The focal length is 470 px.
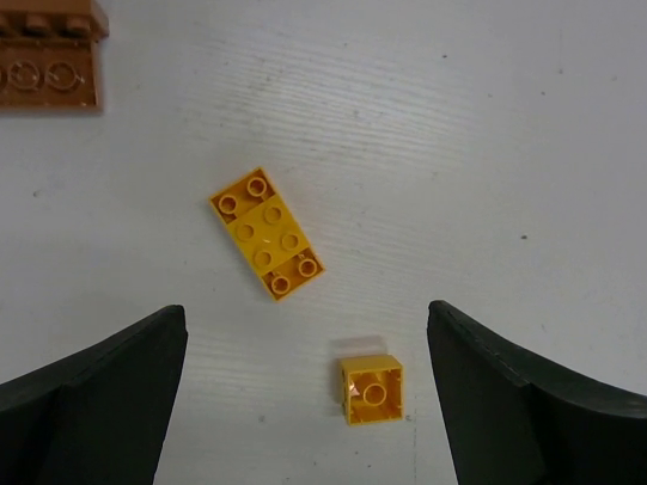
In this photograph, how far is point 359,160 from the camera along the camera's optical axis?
26.1 cm

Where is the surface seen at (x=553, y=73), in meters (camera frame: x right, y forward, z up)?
(0.136, 0.279, 0.100)

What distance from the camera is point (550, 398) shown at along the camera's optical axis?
0.072m

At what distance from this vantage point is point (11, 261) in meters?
0.232

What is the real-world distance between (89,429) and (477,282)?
0.788ft

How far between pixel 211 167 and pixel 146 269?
0.063m

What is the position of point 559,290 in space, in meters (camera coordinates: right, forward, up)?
(0.149, 0.297, -0.031)

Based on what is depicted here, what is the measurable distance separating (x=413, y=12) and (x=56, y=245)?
0.223 metres

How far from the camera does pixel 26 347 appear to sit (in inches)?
9.35

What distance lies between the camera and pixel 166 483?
26.0 cm

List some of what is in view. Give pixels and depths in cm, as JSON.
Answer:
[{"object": "desk", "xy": [536, 141], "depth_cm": 28.2}]

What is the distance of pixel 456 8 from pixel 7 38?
224 millimetres

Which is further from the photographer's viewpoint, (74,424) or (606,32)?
(606,32)

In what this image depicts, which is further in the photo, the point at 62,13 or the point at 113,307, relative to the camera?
the point at 113,307

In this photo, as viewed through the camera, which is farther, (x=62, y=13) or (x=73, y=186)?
(x=73, y=186)

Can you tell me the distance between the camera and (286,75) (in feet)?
0.815

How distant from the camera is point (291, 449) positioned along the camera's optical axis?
273 millimetres

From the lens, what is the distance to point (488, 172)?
27.8 cm
